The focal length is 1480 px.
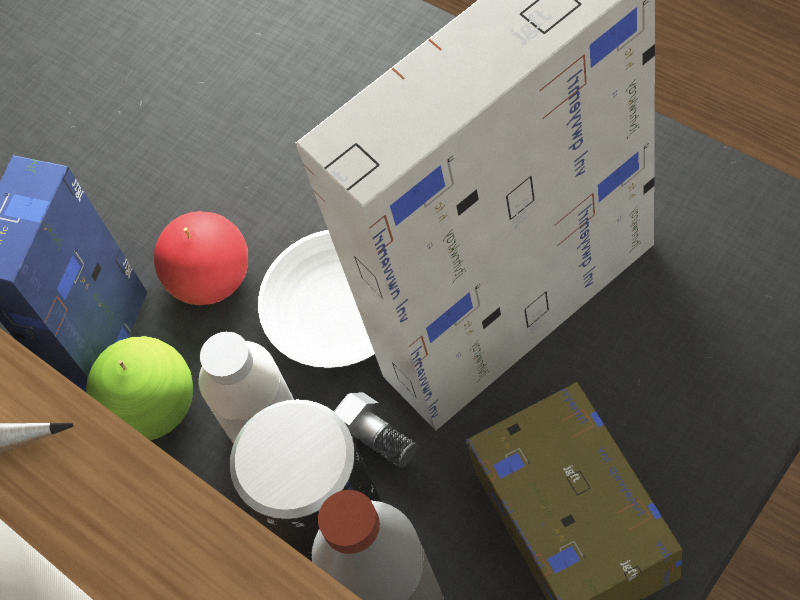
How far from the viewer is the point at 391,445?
94.6cm

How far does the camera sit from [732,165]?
1.032m

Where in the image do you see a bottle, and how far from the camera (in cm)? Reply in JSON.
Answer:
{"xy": [238, 380], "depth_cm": 90.2}

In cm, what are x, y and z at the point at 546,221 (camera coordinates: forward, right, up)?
(87.4, 8.6, 4.6)

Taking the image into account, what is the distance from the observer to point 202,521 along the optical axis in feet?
2.102

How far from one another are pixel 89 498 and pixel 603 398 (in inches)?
16.25

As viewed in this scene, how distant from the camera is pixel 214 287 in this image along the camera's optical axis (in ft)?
3.293

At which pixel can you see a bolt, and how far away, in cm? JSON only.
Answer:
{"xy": [375, 429], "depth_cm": 95.1}

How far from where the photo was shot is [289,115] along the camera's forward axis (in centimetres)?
110.9

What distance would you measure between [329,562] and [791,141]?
1130mm

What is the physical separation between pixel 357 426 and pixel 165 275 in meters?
0.172

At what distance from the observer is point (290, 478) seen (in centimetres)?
85.2

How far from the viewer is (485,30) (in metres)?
0.763

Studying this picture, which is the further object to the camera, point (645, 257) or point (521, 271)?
point (645, 257)

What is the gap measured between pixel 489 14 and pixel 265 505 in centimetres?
30.3

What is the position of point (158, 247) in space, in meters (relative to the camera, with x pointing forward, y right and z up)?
(1.011, -0.165, 0.036)

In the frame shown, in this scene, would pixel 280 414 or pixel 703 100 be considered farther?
pixel 703 100

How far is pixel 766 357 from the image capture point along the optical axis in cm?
96.2

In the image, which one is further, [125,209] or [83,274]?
[125,209]
